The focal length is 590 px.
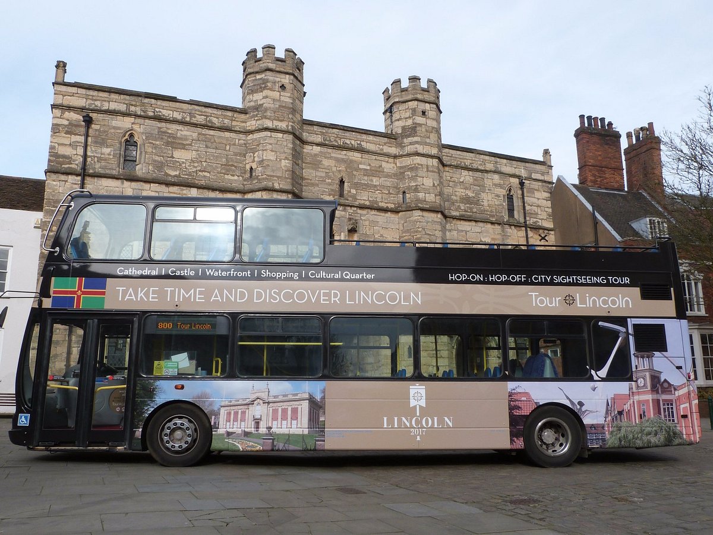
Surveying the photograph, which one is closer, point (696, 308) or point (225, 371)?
point (225, 371)

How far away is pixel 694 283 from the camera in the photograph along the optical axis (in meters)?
25.5

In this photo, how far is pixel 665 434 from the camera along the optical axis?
360 inches

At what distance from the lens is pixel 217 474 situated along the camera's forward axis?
26.4 feet

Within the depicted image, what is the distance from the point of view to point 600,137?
30562 millimetres

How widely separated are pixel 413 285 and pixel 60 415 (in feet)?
18.3

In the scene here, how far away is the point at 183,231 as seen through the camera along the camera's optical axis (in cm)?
923

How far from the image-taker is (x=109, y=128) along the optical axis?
20844 mm

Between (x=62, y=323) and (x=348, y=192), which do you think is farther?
(x=348, y=192)

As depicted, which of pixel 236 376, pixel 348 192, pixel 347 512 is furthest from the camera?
pixel 348 192

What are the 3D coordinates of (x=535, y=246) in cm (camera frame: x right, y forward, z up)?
(285, 948, 33)

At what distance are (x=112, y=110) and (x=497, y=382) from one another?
1757 cm

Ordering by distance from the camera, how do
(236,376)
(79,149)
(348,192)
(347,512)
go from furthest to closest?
(348,192) > (79,149) > (236,376) > (347,512)

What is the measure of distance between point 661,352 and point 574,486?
323 cm

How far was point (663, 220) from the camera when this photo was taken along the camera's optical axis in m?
19.3

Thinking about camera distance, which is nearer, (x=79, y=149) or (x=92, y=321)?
(x=92, y=321)

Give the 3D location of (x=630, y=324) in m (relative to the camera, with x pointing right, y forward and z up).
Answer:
(4.40, 9.52, -0.92)

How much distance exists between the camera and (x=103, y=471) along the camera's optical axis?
8.25 m

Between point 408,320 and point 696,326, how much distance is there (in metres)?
19.9

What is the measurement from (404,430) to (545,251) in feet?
12.3

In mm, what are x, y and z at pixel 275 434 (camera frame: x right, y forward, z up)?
(-1196, 8750, -2459)

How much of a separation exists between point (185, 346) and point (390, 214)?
652 inches

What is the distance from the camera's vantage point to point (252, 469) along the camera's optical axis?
28.5ft
